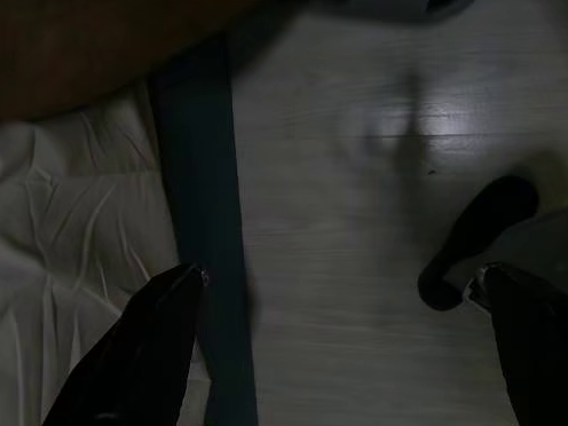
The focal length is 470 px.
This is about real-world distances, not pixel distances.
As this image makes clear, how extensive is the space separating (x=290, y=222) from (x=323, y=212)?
0.160 feet

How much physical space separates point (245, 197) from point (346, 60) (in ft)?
0.734

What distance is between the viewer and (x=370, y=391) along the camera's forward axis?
661 mm

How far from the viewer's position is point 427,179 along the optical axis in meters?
0.572

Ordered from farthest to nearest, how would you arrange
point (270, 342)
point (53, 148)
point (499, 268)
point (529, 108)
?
point (270, 342) → point (529, 108) → point (53, 148) → point (499, 268)

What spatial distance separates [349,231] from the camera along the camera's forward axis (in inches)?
24.09

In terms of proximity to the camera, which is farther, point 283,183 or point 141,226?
point 283,183

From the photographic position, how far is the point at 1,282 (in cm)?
26.3

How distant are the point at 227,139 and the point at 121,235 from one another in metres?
0.321

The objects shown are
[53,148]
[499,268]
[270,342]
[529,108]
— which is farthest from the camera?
[270,342]

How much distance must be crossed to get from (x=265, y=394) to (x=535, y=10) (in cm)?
62.0

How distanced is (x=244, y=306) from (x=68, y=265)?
16.25 inches

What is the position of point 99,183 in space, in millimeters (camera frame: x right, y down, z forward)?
(-128, -20, 334)

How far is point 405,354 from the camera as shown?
63.3cm

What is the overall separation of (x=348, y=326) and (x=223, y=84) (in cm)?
37.1

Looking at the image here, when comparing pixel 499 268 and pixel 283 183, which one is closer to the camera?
pixel 499 268

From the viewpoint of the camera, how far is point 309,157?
60.3 centimetres

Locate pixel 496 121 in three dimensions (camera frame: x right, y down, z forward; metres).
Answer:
(0.247, -0.106, 0.532)

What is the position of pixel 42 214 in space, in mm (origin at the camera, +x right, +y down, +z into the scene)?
(-143, 1, 287)

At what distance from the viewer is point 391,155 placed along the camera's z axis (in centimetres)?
57.9

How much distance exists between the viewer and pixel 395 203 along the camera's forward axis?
23.19 inches

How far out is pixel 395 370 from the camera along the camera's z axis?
2.108 feet

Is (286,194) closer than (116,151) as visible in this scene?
No
